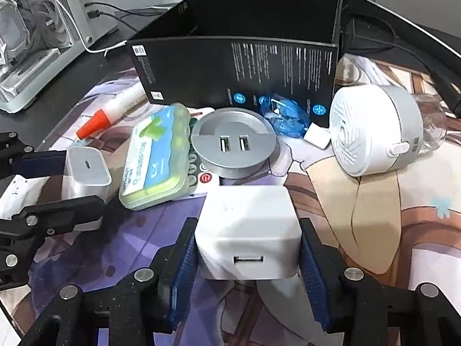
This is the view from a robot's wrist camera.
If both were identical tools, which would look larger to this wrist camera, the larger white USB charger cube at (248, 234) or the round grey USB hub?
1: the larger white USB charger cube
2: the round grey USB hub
1
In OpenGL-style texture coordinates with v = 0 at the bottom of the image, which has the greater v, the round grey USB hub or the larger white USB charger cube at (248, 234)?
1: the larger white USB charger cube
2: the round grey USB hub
2
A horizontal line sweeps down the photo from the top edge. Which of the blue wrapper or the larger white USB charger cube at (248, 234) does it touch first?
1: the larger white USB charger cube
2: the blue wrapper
2
